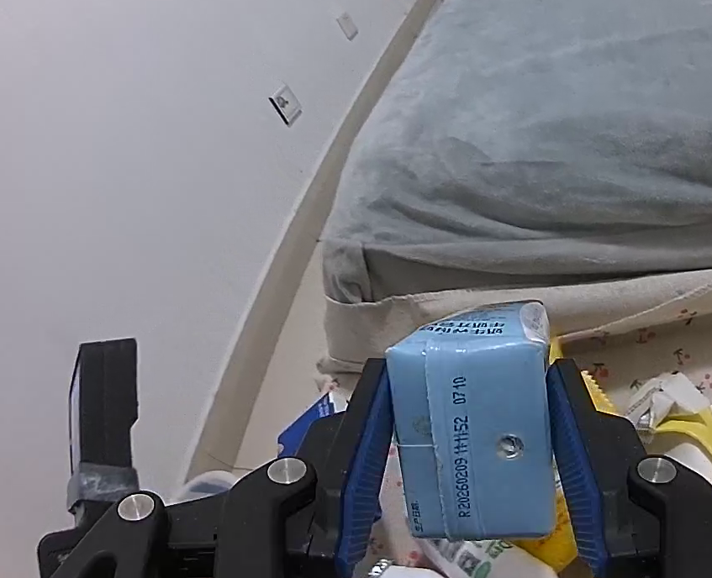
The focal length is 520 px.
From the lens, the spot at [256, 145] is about 116.6 cm away.
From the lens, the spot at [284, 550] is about 6.9 cm away.
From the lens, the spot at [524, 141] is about 28.4 cm away.
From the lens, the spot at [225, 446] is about 94.2 cm away.
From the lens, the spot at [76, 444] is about 18.8 cm away.
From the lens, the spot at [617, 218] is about 25.7 cm away.
